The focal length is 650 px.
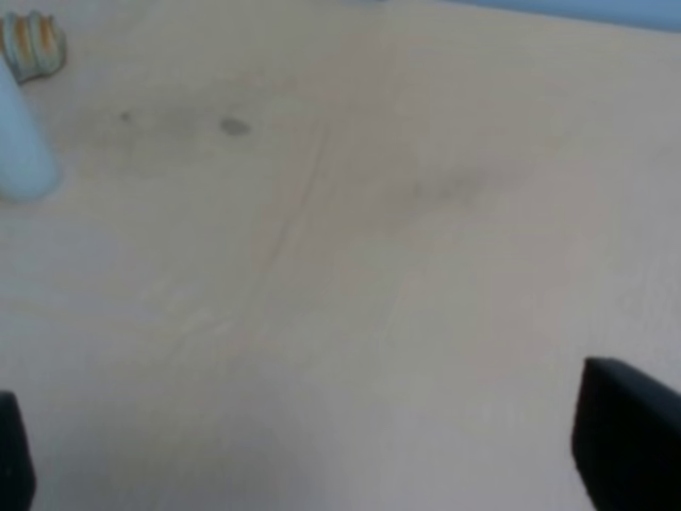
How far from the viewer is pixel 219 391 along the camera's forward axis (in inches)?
15.69

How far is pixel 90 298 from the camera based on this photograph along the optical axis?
0.438 m

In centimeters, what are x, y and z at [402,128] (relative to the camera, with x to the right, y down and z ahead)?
(4.5, -11.4, 53.1)

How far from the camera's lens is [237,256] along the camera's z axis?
457 mm

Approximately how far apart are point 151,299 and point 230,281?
0.053 metres

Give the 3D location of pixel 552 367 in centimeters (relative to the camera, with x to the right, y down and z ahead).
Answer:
(12.8, 6.1, 40.8)

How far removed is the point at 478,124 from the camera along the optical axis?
1.753 ft

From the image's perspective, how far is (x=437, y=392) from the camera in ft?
1.306

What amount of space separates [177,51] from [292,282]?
0.275m

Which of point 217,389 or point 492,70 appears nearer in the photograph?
point 217,389

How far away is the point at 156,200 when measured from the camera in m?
0.487

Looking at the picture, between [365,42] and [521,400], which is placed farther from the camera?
[365,42]

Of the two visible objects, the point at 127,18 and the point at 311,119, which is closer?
the point at 311,119

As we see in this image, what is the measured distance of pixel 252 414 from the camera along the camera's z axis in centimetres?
39.0

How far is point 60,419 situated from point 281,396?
0.426 ft

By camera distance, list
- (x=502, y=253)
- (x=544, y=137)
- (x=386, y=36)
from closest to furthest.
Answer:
(x=502, y=253), (x=544, y=137), (x=386, y=36)

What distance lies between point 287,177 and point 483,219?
151 mm

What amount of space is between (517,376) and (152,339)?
0.758ft

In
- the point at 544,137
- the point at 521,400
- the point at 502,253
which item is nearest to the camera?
the point at 521,400

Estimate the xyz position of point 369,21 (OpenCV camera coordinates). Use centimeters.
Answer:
(2.1, -23.1, 61.3)

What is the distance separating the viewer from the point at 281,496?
362 mm

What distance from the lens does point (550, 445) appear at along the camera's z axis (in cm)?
37.9

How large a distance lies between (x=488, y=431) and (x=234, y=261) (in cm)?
20.3
